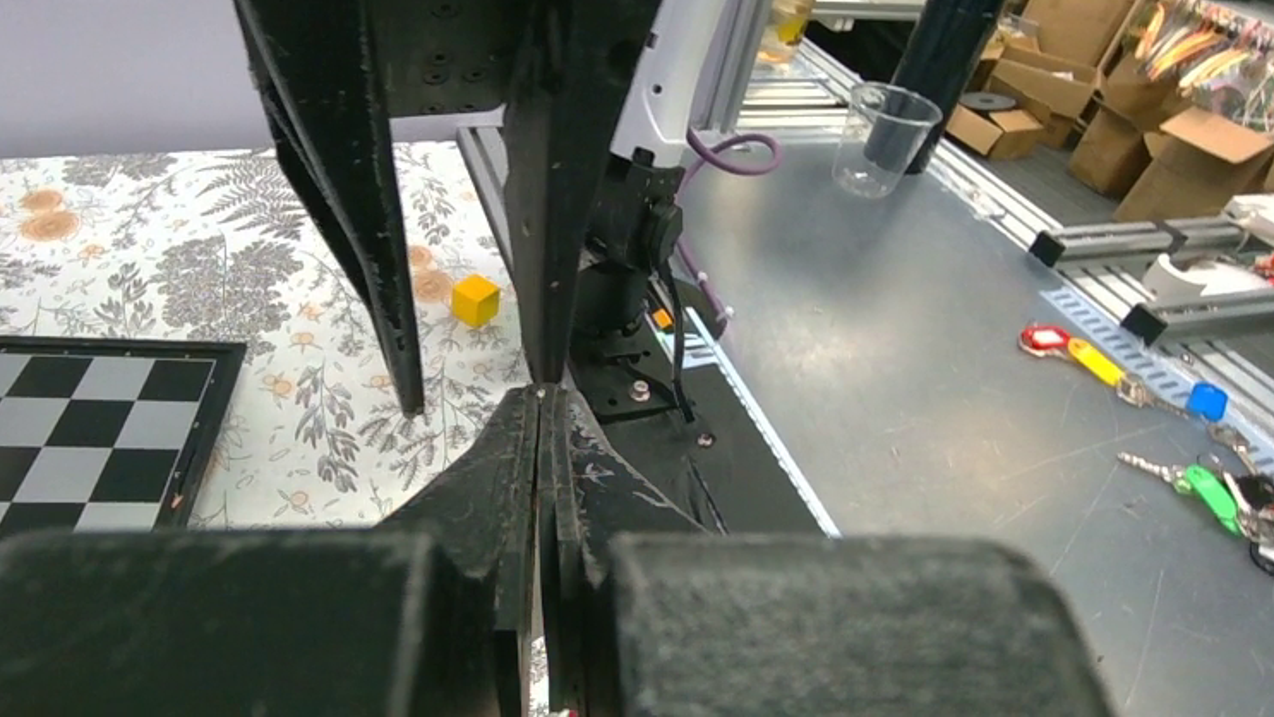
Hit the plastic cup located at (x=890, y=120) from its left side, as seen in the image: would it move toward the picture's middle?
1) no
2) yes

1

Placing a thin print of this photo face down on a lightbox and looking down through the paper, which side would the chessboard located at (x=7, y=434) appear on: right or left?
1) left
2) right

2

